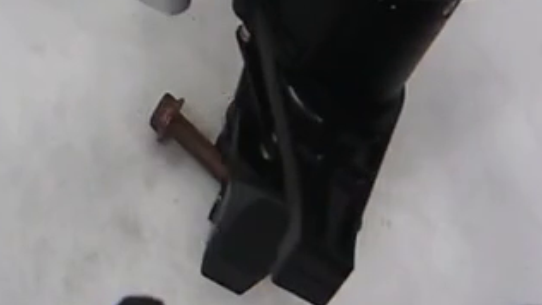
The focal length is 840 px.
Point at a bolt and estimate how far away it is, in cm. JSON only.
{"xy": [168, 124], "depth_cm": 33.4}
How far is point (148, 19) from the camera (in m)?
0.380
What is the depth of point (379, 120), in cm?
26.9
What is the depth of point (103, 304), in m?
0.310
